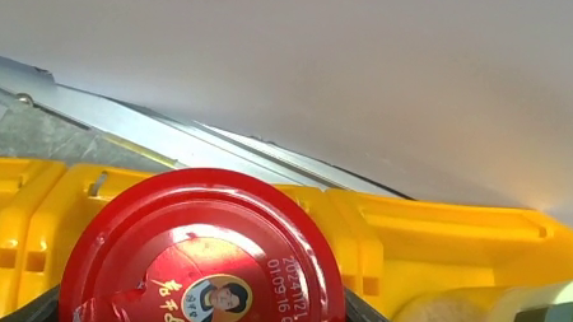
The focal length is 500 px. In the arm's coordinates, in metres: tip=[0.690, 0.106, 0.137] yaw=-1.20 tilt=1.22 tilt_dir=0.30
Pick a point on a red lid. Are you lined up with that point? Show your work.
Red lid: at (201, 301)
Going straight down, the gripper lands at: (212, 290)
Offset right in the picture ≈ -0.008 m
Offset up in the picture ≈ -0.012 m
Picture right, in the arm's axes = (cos(yaw), sin(yaw)) = (cos(-1.20), sin(-1.20)) = (0.362, -0.932)
Picture up, in the arm's axes = (-sin(yaw), cos(yaw)) = (0.932, 0.362)
Move = offset right × picture right + offset up × picture up = -0.008 × (0.362, -0.932) + (-0.012) × (0.932, 0.362) = (-0.014, 0.003) m
Target = tip + move = (0.690, 0.106) + (-0.014, 0.003) = (0.676, 0.109) m
Length of the move = √((-0.014)² + 0.003²) = 0.014 m
Lined up (within 0.02 m)? 0.014 < 0.02, so yes
